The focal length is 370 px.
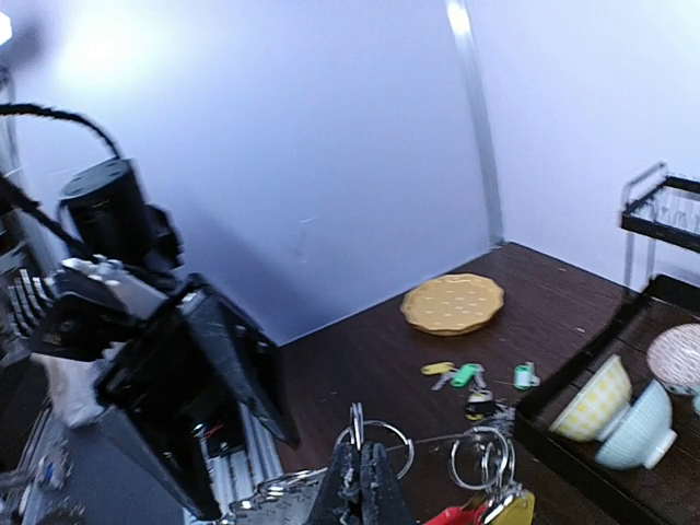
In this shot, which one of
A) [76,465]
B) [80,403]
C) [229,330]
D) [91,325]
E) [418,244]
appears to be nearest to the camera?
[91,325]

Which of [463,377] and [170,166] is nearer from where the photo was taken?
[463,377]

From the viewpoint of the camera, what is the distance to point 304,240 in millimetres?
784

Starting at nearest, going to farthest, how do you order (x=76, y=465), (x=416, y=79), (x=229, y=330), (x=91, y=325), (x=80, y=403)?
(x=91, y=325) → (x=229, y=330) → (x=76, y=465) → (x=80, y=403) → (x=416, y=79)

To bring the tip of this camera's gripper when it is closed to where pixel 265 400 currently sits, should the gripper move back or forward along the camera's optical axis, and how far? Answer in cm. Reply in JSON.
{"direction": "forward", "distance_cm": 7.8}

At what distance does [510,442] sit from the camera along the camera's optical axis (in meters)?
0.406

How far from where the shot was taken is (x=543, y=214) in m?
0.755

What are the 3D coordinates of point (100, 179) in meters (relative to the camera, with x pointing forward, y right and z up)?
(0.192, -0.160, 0.050)

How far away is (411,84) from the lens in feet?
2.555

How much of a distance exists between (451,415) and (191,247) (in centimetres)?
55.7

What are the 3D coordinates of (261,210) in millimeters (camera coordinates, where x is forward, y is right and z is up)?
(728, -187, 98)

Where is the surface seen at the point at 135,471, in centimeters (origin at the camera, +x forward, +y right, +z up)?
(47.7, -36.9, -35.7)

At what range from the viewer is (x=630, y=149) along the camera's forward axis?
19.48 inches

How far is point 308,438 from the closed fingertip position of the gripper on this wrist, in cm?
46.7

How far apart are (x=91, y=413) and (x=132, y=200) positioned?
2.157ft

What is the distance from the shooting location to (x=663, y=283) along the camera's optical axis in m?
0.479

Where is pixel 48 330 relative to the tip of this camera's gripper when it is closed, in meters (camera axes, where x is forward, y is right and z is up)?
(0.025, -0.130, 0.025)

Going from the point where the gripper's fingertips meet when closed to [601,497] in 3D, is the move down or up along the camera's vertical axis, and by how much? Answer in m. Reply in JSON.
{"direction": "down", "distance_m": 0.181}

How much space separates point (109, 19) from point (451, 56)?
0.759m

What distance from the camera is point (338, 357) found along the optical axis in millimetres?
666

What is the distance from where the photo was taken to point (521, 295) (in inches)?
26.90

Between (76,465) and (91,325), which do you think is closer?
(91,325)

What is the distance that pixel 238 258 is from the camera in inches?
28.95

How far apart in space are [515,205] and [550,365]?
0.444 m

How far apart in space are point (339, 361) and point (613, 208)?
1.922 ft

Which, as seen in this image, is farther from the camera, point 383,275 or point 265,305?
point 383,275

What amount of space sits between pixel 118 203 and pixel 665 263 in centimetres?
76.5
